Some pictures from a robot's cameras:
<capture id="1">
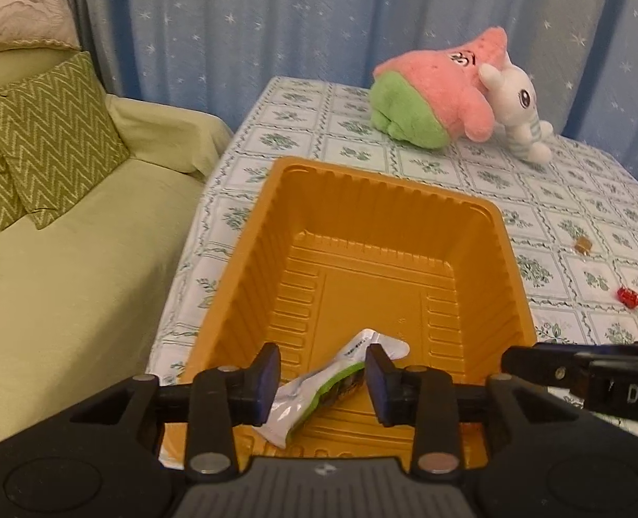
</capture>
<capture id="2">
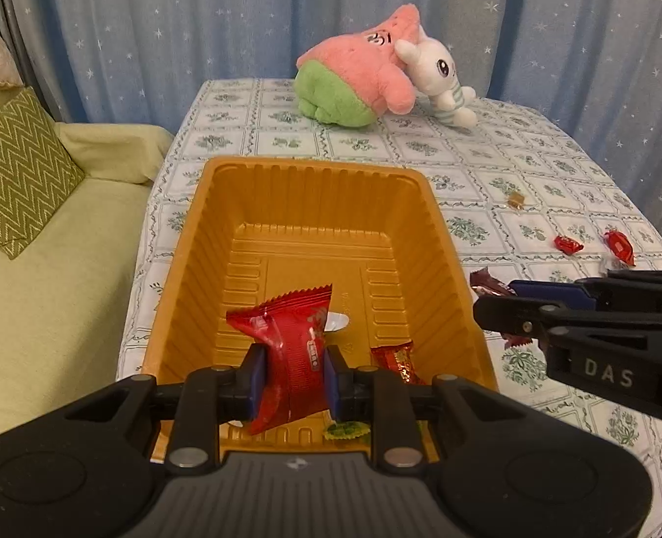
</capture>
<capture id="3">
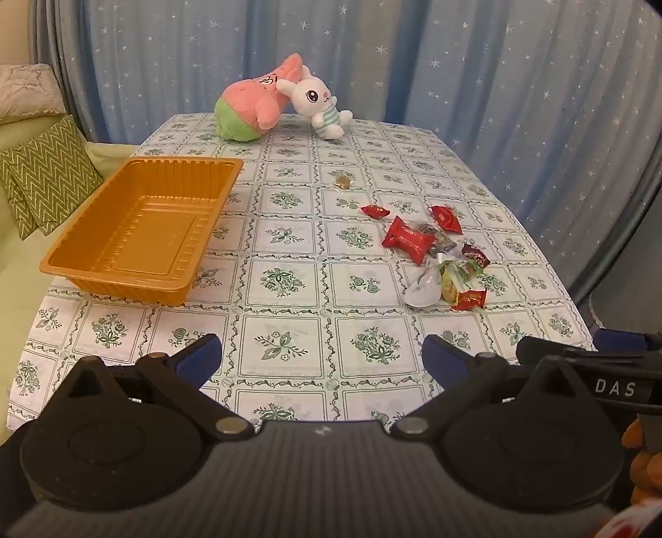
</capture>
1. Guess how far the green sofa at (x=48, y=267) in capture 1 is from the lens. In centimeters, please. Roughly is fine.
72 centimetres.
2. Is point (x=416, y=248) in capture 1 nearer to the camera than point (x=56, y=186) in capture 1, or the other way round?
Point (x=416, y=248) in capture 1.
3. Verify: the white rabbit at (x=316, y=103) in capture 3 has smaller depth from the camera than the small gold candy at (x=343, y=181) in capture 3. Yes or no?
No.
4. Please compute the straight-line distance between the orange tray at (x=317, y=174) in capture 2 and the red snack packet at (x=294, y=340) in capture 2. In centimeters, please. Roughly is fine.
23 centimetres.
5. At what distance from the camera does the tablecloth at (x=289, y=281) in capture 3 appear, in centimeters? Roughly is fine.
38 centimetres.
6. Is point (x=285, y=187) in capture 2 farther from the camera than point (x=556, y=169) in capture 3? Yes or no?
No.
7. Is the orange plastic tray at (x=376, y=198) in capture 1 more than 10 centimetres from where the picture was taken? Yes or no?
Yes.
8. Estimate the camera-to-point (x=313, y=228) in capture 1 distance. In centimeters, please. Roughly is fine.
38 centimetres.
